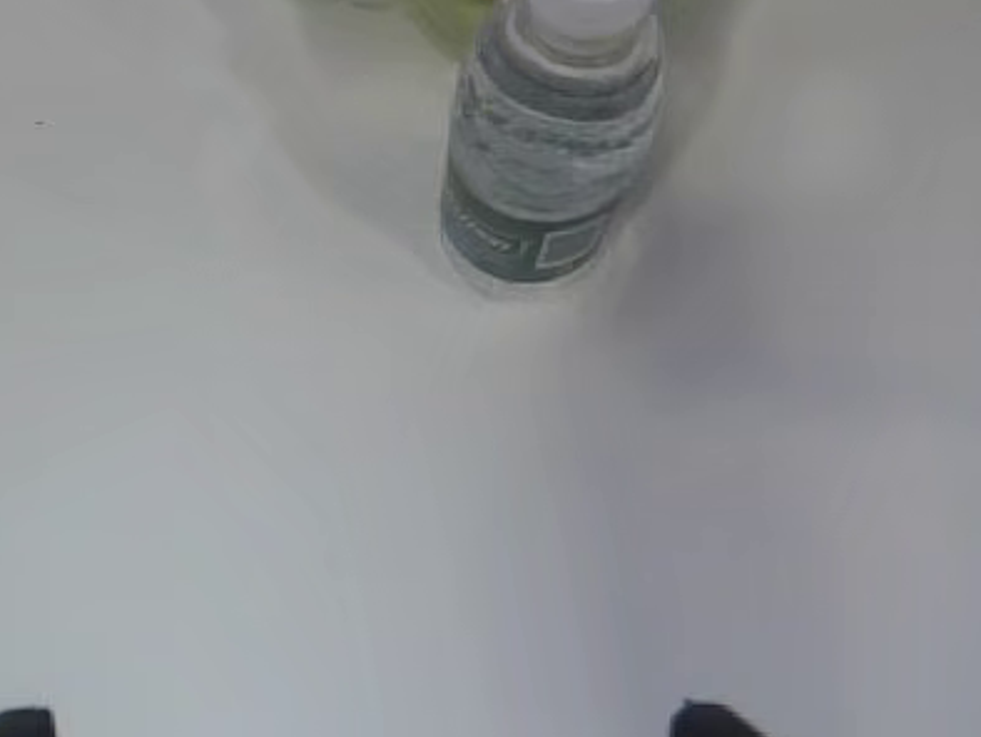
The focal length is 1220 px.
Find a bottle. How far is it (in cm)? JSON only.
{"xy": [558, 90], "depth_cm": 32.3}
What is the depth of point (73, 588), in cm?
44.1
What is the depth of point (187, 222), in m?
0.468
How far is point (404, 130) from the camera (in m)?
0.472
